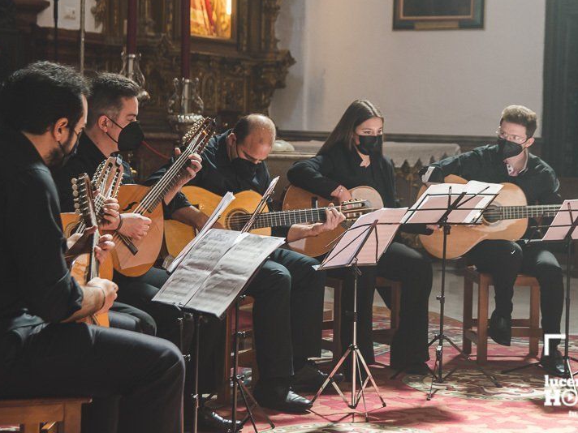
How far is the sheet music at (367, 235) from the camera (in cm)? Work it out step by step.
Endpoints: (316, 268), (407, 208)
Real size ≈ 48.0 cm
Size in the image = sqrt((407 - 316)^2 + (268 - 208)^2) = 109 px
Focal length ≈ 880 px
Distance = focal length * real size / size in the image = 880 * 48.0 / 109 = 387.5 cm
